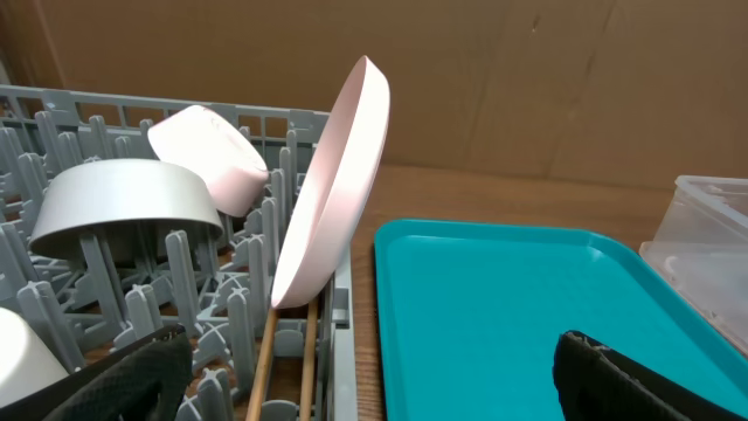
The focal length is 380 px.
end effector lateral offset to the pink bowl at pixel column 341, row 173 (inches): 0.6 to the left
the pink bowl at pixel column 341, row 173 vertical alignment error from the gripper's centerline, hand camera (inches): 0.3 up
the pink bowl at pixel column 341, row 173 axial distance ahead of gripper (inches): 4.1
